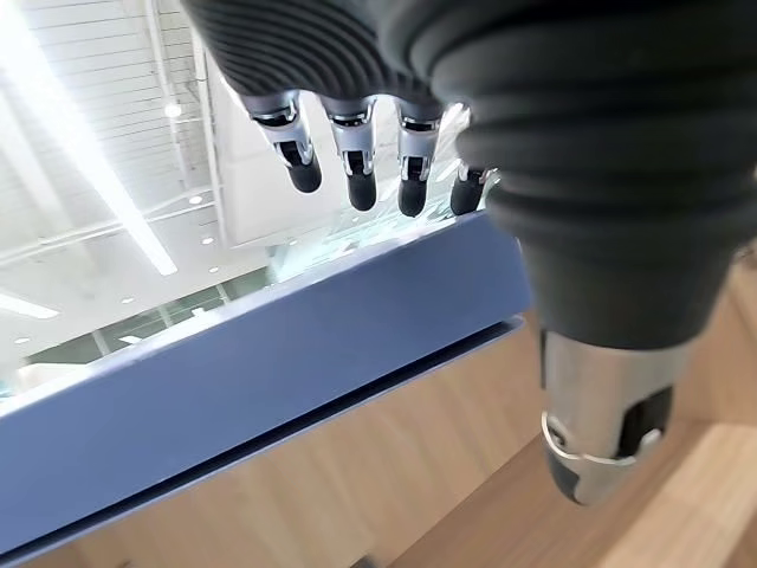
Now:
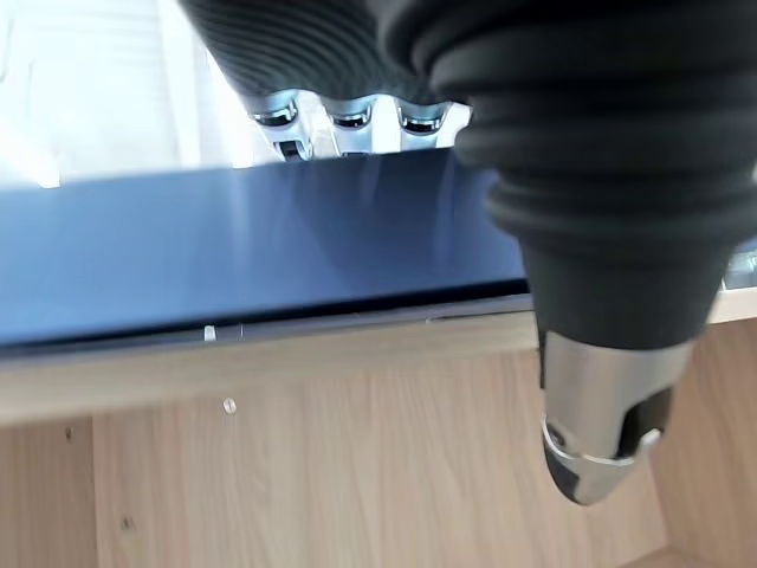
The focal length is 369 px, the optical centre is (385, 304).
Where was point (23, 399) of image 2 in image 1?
out of view
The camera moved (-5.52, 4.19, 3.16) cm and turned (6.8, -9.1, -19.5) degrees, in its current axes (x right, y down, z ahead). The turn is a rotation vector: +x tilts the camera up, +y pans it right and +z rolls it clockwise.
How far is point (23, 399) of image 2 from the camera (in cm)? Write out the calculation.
Match in image 1: out of view, so can't triangulate
Depth by eye ≈ 10.4 cm
